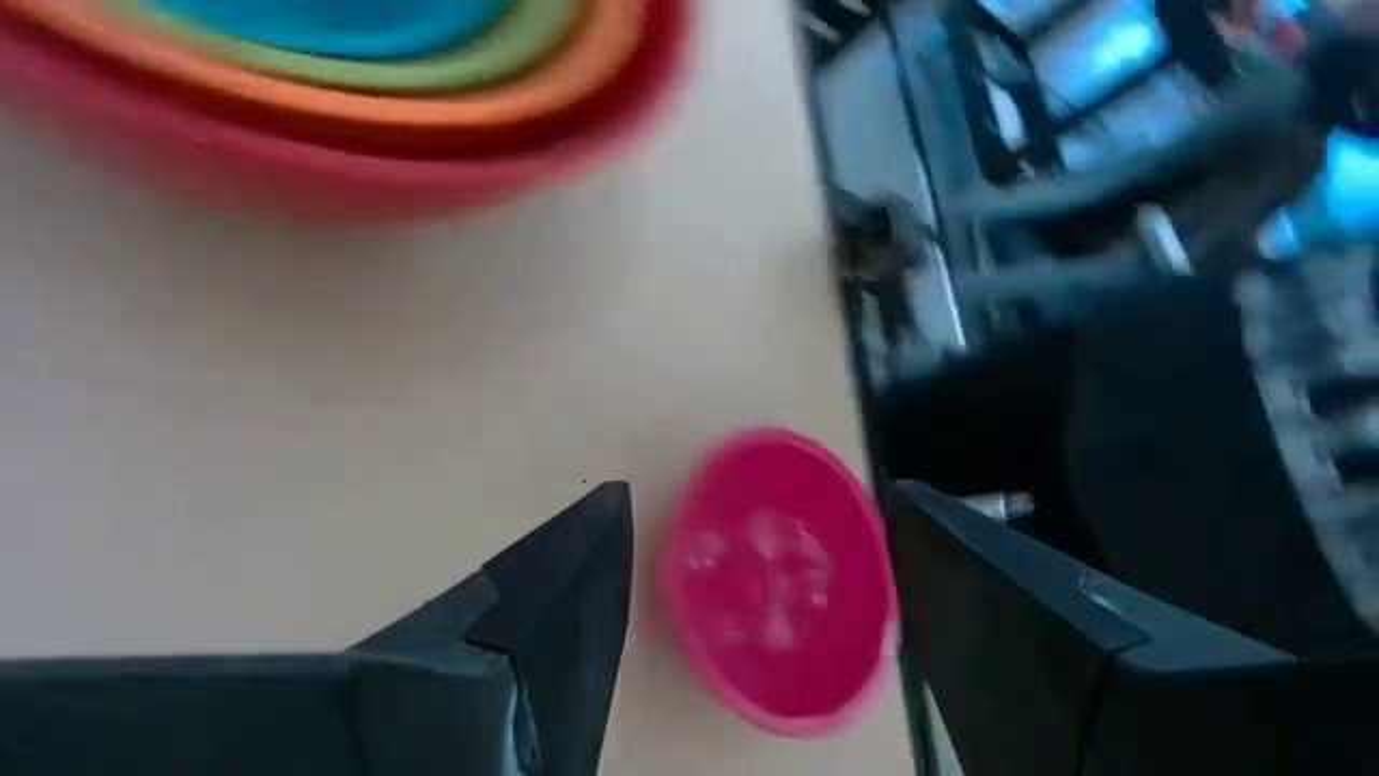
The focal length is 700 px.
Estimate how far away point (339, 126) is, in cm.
17.4
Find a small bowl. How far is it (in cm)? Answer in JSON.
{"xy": [778, 593], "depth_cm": 30.9}
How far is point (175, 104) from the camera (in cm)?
15.8
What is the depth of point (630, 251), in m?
0.348
